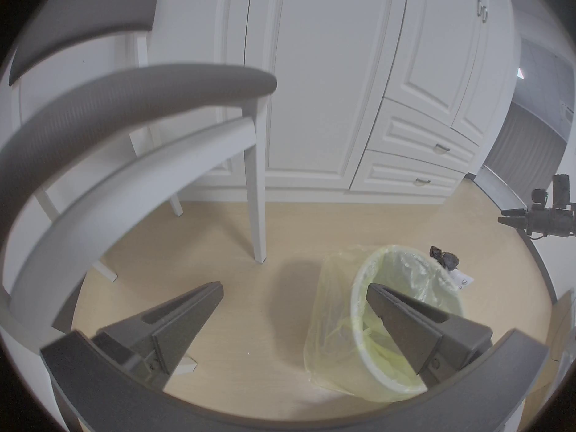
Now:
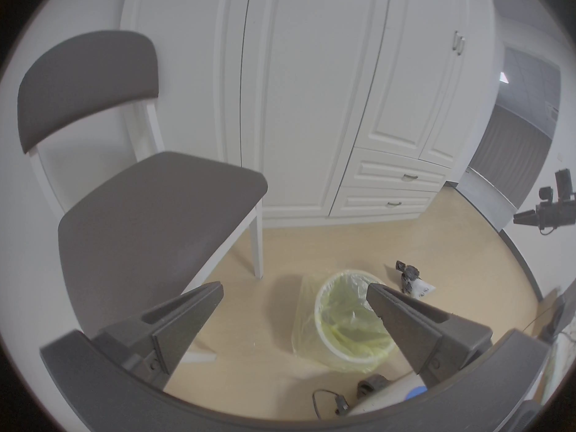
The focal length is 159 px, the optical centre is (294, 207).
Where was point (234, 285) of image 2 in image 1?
[225, 270]
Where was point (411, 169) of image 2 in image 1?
[443, 138]
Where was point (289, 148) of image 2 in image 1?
[304, 88]
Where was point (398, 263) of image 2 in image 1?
[433, 249]
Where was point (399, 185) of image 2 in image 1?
[430, 158]
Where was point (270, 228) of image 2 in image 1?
[276, 201]
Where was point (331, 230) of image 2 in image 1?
[351, 208]
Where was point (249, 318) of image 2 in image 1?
[242, 316]
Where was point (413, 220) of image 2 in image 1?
[437, 206]
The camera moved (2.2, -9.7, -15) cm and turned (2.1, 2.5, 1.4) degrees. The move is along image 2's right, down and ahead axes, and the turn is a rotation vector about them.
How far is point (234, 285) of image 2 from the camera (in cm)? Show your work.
In image 1: (225, 270)
Lens distortion: too large to triangulate
Depth by eye: about 54.3 cm
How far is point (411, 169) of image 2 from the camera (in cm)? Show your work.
In image 1: (443, 138)
Lens distortion: too large to triangulate
Depth by eye: about 67.5 cm
